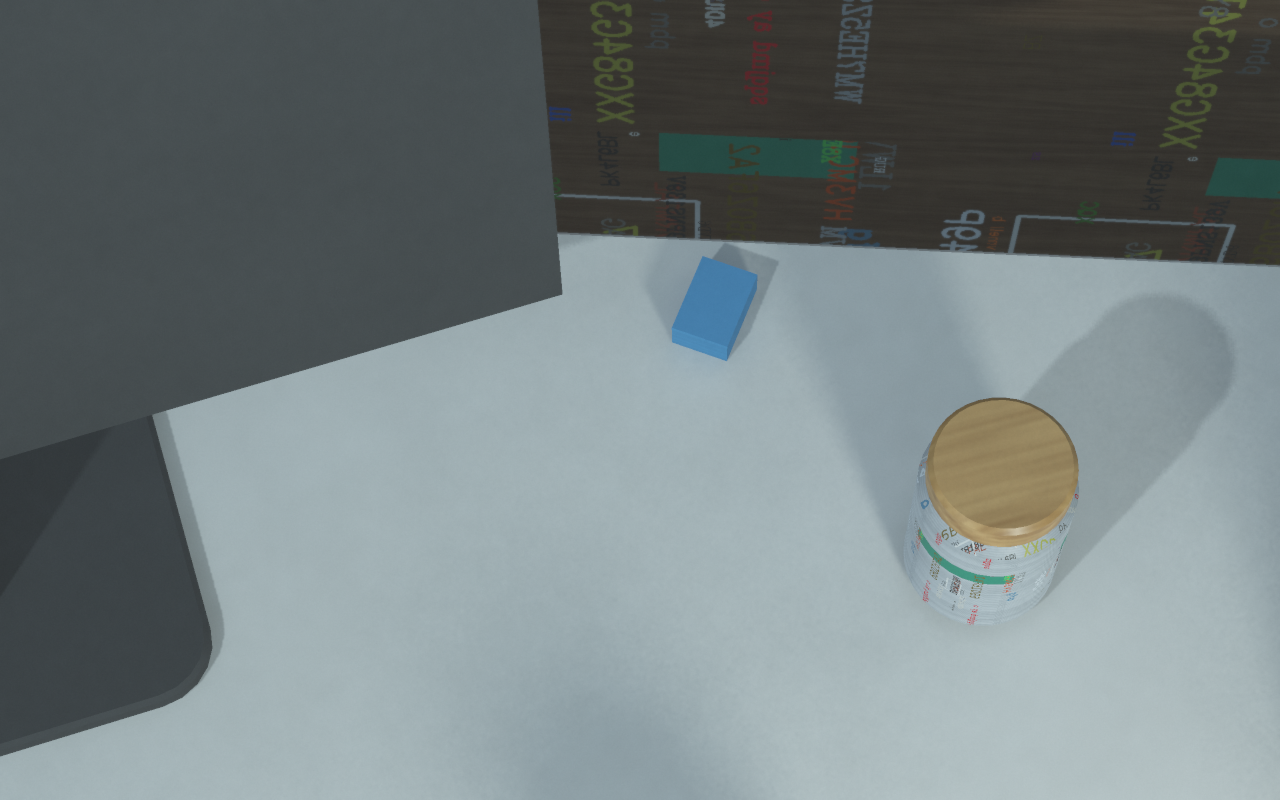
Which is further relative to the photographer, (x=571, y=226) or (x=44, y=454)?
(x=571, y=226)

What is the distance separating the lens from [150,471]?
43.94 inches

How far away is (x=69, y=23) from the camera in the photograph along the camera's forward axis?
806 mm

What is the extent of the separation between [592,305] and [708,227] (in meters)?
0.662

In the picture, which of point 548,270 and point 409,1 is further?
point 548,270

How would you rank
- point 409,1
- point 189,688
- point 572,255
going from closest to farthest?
point 409,1
point 189,688
point 572,255

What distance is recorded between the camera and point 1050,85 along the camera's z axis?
1.626 m

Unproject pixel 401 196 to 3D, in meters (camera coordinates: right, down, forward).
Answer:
(-0.082, -0.070, 0.955)

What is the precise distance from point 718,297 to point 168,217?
11.51 inches

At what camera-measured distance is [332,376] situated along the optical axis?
114.4cm

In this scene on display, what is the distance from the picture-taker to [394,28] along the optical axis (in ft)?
2.828

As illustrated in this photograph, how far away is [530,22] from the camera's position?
2.898ft

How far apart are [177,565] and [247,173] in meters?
0.241

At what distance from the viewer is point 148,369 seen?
3.308 ft

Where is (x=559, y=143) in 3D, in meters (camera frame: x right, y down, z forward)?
(-0.050, -0.160, 1.723)

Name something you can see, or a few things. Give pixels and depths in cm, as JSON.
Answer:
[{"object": "jar", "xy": [991, 511], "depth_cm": 101.0}]

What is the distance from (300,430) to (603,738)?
182 mm

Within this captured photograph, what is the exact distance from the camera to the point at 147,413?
1.039 metres
